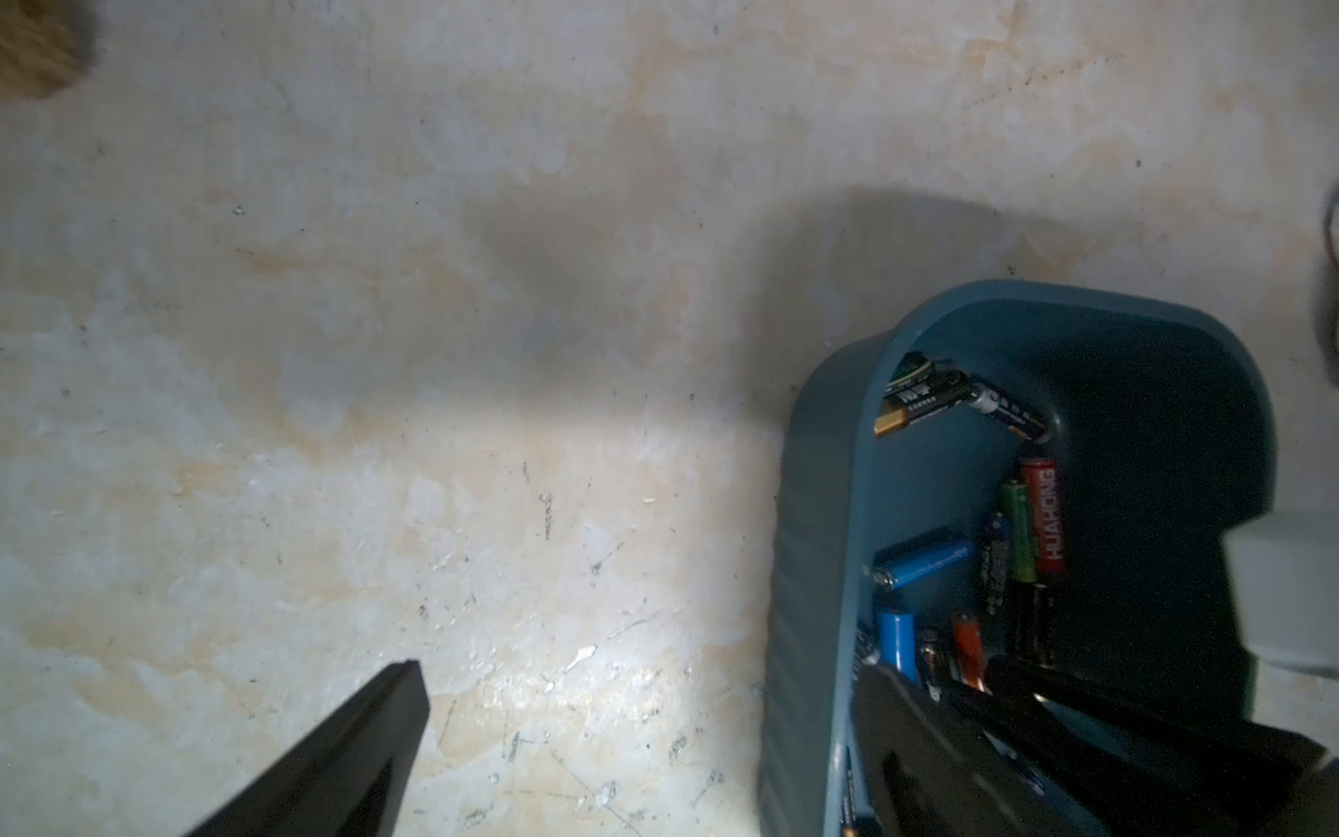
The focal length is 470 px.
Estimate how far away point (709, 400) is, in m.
0.190
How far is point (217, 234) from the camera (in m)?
0.156
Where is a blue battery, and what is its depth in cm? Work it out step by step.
Location: (909, 568)
Edge pixels: (875, 583), (972, 540)
Size in the image = sqrt((972 - 875)**2 + (583 - 540)**2) = 106 px
Actual size ~ 4.8 cm
Depth = focal length * actual size / size in the image = 470 * 4.8 / 106 = 21.3 cm
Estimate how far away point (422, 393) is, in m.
0.170
